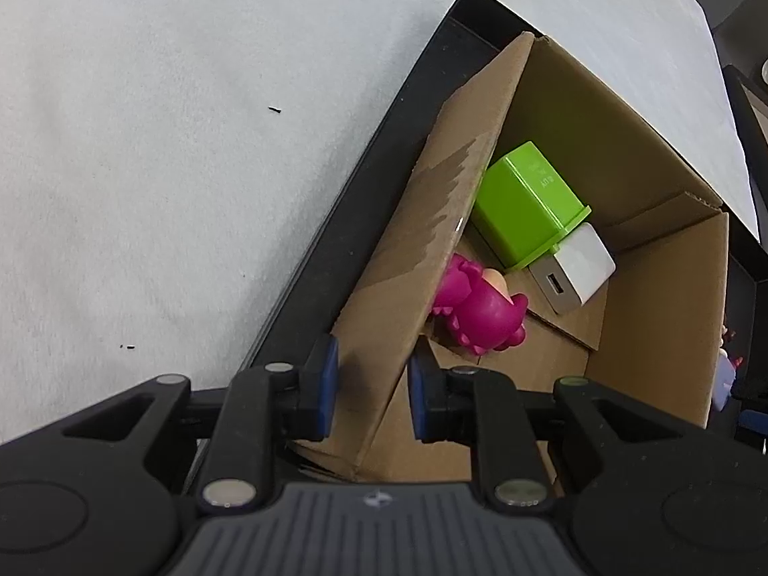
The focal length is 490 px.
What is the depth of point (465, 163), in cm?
16.3
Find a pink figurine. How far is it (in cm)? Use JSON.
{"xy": [483, 319], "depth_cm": 20.6}
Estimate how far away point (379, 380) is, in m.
0.127
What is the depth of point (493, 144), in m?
0.156
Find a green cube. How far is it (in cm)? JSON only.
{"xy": [524, 211], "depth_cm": 21.8}
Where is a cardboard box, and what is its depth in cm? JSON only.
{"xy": [647, 335], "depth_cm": 21.6}
